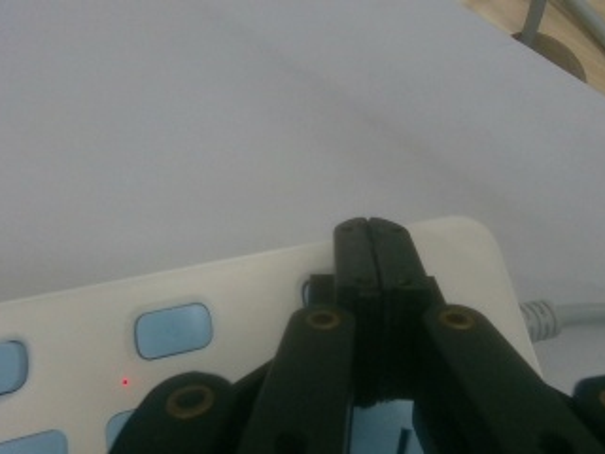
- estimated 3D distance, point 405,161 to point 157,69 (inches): 4.0
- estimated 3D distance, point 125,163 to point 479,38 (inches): 6.2
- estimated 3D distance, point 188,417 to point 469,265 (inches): 3.5
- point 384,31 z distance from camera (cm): 17.5
